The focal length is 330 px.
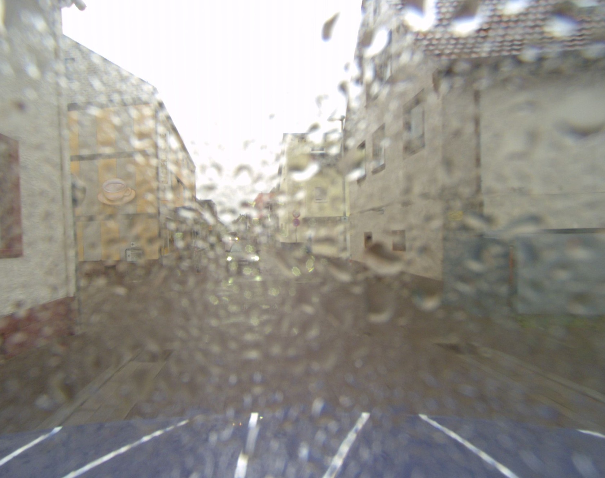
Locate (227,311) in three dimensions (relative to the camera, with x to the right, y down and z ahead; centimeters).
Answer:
(-186, 176, 769)

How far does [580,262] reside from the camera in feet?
20.7

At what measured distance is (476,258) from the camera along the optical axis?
6531 mm

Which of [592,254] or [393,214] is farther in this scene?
[393,214]

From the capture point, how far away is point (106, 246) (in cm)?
1640

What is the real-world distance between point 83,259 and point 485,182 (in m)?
18.2

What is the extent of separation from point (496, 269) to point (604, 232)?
3.27 metres

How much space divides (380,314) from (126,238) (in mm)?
14230

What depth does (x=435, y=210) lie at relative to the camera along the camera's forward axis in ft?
25.3

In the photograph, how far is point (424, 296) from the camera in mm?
8355

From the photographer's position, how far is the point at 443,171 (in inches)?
296

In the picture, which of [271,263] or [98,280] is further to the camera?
[271,263]

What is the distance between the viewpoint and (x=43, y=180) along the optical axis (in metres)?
4.64

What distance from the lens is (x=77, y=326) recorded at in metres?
5.42

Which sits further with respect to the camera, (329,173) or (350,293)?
(329,173)

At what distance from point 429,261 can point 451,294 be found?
3.68ft

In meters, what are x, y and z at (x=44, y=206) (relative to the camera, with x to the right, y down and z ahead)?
(-4.06, -0.51, 4.62)

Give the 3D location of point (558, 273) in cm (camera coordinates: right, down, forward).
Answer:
(428, 61, 630)

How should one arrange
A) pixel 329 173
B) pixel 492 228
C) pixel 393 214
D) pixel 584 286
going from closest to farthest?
pixel 584 286 < pixel 492 228 < pixel 393 214 < pixel 329 173

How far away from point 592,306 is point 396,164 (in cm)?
516

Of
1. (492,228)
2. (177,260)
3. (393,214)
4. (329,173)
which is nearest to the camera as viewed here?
(492,228)

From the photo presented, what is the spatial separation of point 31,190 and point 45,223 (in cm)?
55

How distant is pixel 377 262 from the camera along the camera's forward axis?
37.4ft
